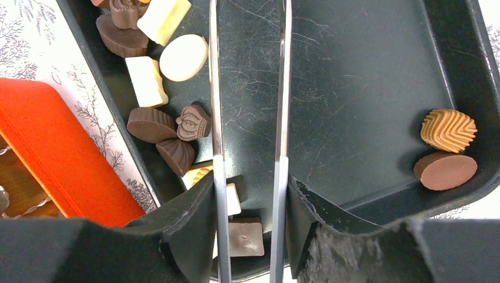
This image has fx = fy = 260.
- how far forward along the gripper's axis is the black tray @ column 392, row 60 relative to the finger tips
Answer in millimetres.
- Looks like 80mm.
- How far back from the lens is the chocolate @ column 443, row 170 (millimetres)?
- Its depth is about 173mm.
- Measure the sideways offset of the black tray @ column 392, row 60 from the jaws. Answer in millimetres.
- My estimate is 101mm to the right.
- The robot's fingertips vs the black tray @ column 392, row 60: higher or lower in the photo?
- In the photo, the robot's fingertips appear lower than the black tray @ column 392, row 60.
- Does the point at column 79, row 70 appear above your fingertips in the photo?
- Yes.
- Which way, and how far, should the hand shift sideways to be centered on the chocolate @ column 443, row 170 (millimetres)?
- Estimate: 132mm to the right.
